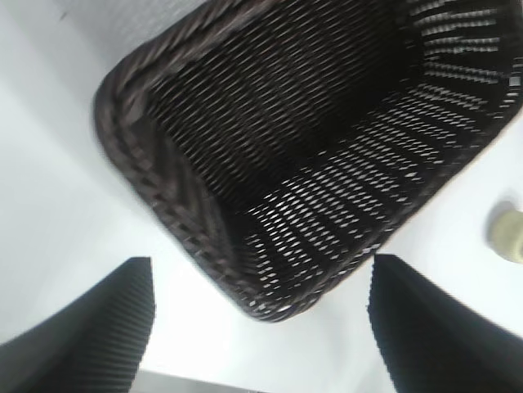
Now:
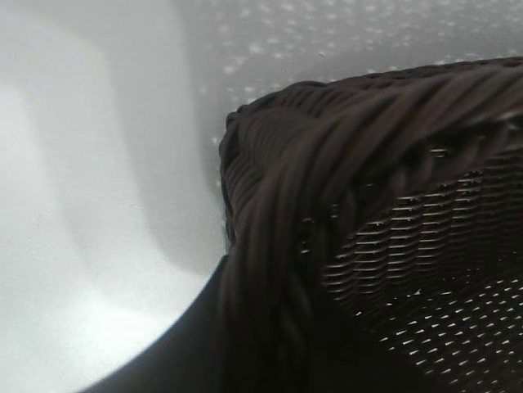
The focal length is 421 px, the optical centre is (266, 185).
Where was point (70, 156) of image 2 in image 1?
[77, 153]
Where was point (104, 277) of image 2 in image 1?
[121, 219]
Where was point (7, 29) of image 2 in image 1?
[23, 95]
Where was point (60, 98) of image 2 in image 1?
[61, 122]
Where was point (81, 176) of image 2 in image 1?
[87, 162]
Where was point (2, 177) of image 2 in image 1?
[46, 175]
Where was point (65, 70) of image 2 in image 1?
[58, 106]
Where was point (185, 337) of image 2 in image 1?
on the gripper
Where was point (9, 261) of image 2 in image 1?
[66, 223]
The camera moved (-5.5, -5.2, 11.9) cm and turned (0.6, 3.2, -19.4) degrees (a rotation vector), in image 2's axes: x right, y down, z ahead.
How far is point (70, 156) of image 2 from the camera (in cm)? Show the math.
Match in image 1: (77, 153)
Lens distortion: small
Corrected for the turn = (77, 153) rotated by (-0.6, -3.2, 19.4) degrees = (70, 90)
Parallax in y = 90 - 156 = -66 px
Pixels from centre = 90 - 185 = -95 px
Depth = (focal length * move down - pixels from centre * move ahead) / parallax = (421 * (-5.2) - (-95) * 11.9) / (-66) = (-2189.2 - (-1130.5)) / (-66) = -1058.7 / (-66) = 16.0 cm
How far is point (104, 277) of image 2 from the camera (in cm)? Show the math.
Match in image 1: (121, 219)
Lens distortion: small
Corrected for the turn = (121, 219) rotated by (-0.6, -3.2, 19.4) degrees = (91, 169)
Parallax in y = 169 - 277 = -108 px
Pixels from centre = 169 - 185 = -16 px
Depth = (focal length * move down - pixels from centre * move ahead) / parallax = (421 * (-5.2) - (-16) * 11.9) / (-108) = (-2189.2 - (-190.4)) / (-108) = -1998.8 / (-108) = 18.5 cm
